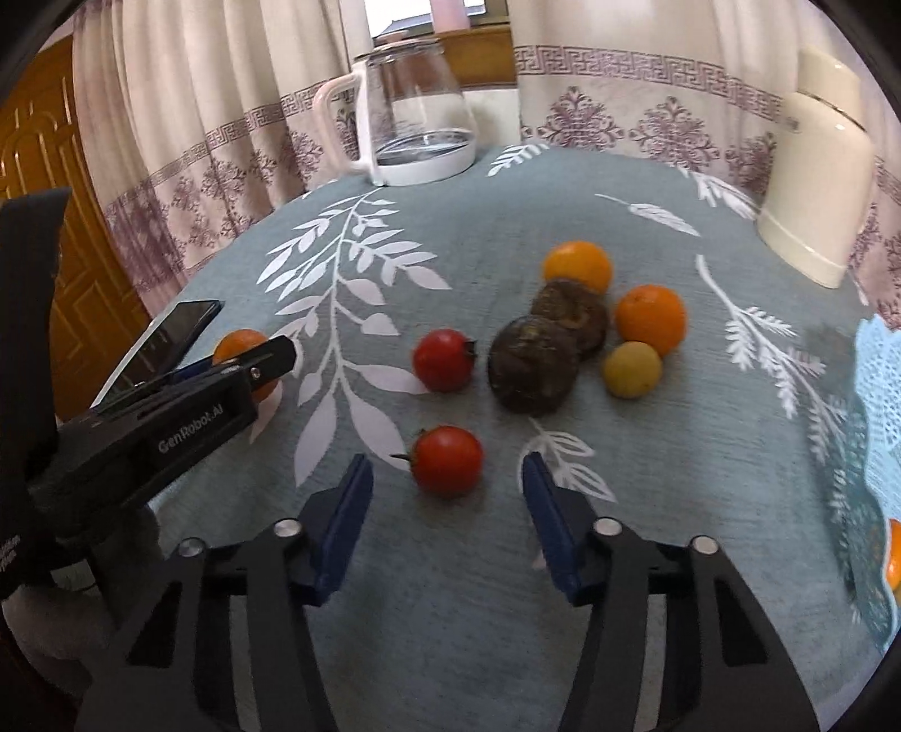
Is the orange fruit at [583, 263] or is the small yellow fruit at [633, 369] the farther one from the camera? orange fruit
How wide should I open the fingers to get around the small red tomato at [445, 354], in centimeters? Round it. 3
